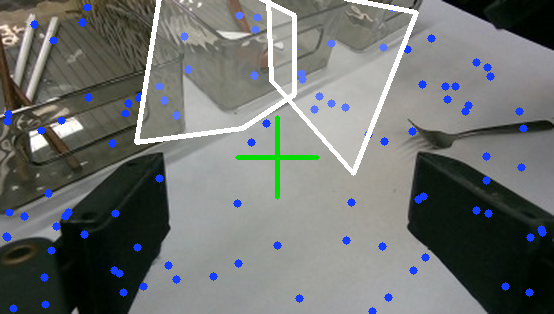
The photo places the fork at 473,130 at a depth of 34.6 centimeters.
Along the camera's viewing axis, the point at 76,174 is 23.3 centimeters out.
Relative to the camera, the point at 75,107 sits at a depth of 19.7 centimeters.
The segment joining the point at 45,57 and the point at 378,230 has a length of 35.1 centimeters.
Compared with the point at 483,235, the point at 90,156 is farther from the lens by 15.5 centimeters.
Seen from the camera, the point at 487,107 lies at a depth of 37.9 centimeters.
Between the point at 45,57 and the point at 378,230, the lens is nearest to the point at 378,230.
